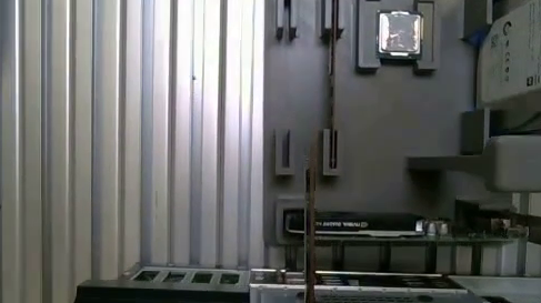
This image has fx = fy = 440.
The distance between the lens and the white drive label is 28 cm.
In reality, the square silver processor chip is 3 cm wide.
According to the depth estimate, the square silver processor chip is 34 cm from the camera.
